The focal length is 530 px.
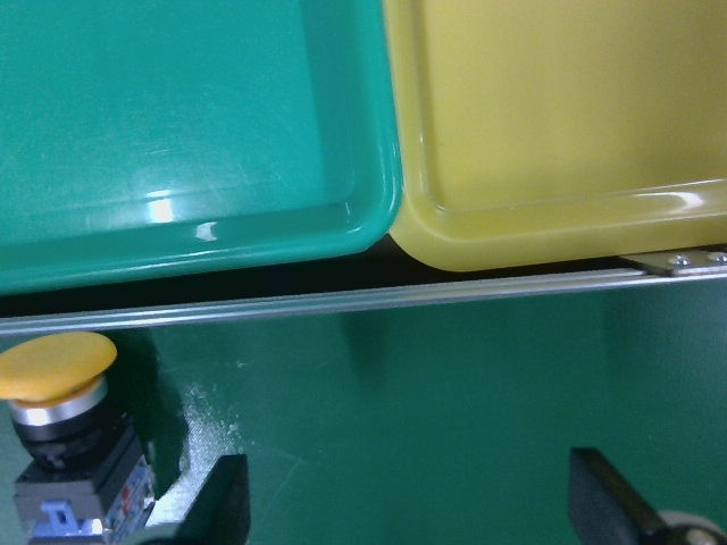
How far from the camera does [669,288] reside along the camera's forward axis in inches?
7.26

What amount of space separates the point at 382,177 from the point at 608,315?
10.0 centimetres

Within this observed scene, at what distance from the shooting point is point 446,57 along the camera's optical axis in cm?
23.6

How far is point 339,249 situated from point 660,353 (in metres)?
0.127

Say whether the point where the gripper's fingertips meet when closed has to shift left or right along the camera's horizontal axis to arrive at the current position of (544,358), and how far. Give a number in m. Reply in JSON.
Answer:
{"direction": "right", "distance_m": 0.052}

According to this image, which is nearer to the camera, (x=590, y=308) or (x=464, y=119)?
(x=590, y=308)

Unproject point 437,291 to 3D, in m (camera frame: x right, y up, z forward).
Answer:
(0.027, -0.007, 0.195)

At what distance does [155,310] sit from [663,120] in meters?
0.235

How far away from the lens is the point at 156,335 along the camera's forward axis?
0.625 feet

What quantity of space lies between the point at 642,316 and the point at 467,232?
76 millimetres

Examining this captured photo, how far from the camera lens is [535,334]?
0.188m

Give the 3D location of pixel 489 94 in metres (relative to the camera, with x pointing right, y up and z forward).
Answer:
(0.056, 0.081, 0.239)

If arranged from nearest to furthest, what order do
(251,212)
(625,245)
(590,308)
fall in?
(590,308) < (625,245) < (251,212)

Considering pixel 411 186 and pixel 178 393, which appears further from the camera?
pixel 411 186

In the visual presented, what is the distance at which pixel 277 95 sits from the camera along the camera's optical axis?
0.777ft

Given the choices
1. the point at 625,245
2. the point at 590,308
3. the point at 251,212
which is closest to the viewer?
the point at 590,308

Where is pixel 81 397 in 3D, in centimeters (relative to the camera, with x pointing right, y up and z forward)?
(-9.4, -4.1, 17.3)

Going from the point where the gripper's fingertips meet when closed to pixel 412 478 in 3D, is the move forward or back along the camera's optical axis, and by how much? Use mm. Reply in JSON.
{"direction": "forward", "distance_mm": 38}

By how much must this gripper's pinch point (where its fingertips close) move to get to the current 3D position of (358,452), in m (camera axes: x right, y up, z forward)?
(-0.015, -0.009, 0.037)

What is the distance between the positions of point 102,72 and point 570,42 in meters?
0.210

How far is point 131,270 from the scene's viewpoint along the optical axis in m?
0.227

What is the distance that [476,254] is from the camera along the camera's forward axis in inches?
8.83

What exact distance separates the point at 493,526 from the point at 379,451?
53 millimetres

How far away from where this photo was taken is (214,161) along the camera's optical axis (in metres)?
0.243

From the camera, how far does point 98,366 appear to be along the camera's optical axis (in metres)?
0.178

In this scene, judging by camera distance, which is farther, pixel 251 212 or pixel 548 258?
pixel 251 212

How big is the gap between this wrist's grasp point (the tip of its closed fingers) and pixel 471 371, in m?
0.046
